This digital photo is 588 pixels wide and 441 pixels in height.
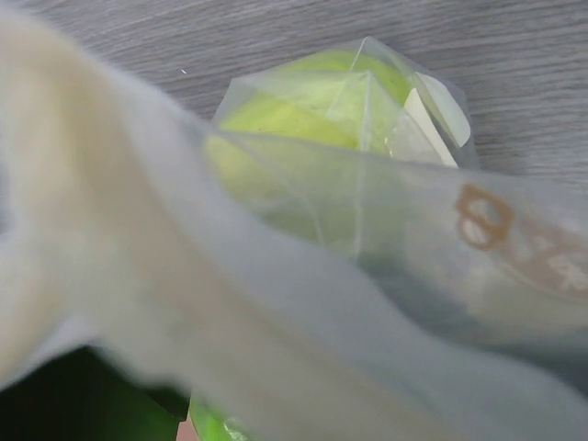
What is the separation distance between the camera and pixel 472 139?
0.141m

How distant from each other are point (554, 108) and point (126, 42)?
211mm

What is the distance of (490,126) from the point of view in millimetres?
139

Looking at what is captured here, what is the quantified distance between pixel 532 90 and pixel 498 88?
1.1 centimetres

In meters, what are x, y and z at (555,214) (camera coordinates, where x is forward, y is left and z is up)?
(0.134, -0.098, 0.002)

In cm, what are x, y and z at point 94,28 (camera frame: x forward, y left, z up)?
(20.8, 11.8, 11.2)

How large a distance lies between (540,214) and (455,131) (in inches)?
1.79

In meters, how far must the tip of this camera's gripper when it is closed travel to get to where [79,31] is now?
0.193

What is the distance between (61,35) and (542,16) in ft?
0.825

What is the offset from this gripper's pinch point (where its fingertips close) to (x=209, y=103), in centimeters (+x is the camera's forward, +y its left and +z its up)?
(3.8, 4.2, 7.9)

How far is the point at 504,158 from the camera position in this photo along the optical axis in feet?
0.456

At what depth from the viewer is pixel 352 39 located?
0.500 ft

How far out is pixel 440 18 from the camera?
138 millimetres

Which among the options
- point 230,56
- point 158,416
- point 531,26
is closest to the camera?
point 158,416

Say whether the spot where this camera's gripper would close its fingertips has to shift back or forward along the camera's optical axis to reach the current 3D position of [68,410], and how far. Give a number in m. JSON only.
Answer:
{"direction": "back", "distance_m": 0.105}

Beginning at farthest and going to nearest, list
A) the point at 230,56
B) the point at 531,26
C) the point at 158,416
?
the point at 230,56 → the point at 531,26 → the point at 158,416

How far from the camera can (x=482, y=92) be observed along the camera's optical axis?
137 millimetres

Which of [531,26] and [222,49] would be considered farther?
[222,49]

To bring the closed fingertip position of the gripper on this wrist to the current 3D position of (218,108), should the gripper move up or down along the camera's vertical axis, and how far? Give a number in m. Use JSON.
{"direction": "up", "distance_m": 0.074}

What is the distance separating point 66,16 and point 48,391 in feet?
0.817

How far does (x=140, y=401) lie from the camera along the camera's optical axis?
6.3cm

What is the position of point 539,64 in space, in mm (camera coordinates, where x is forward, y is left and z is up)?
(128, -88, 56)

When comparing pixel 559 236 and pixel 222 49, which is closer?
pixel 559 236

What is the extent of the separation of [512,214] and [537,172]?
0.018m

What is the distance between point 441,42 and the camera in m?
0.139

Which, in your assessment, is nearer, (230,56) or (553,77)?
(553,77)

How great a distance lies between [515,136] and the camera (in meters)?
0.136
